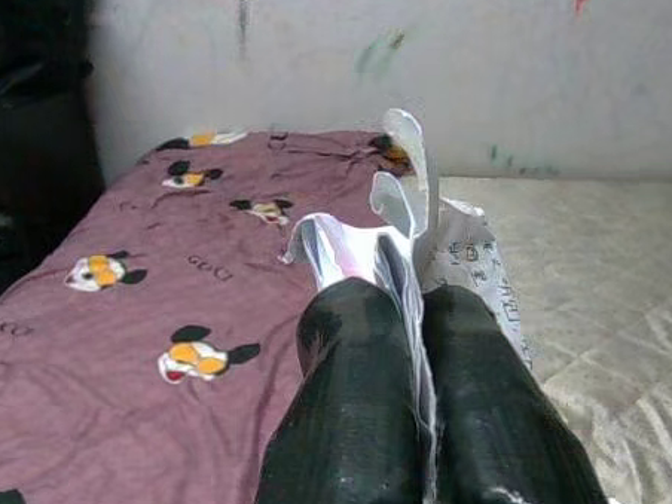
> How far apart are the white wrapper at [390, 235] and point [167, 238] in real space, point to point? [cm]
~103.0 cm
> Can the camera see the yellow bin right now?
no
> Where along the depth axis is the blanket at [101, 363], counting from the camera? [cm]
~78.7 cm
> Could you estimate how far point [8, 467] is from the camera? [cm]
~63.1 cm
